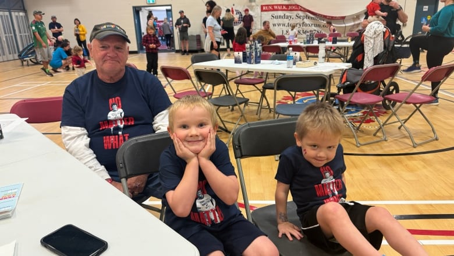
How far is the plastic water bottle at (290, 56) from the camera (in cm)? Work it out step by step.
Opposite edges: (290, 47), (289, 67)
True size ~ 27.8 cm
Size in pixels = sqrt((290 - 289)**2 + (67 - 47)**2) = 20 px
Focal length ~ 310 px
Distance = focal length * true size / size in pixels = 310 * 27.8 / 20 = 430.9 cm
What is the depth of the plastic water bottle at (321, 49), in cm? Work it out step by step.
Opposite edges: (322, 39), (321, 63)
True size ~ 38.1 cm
Size in pixels = sqrt((322 - 321)**2 + (63 - 39)**2) = 24 px
Distance = focal length * true size / size in pixels = 310 * 38.1 / 24 = 492.1 cm
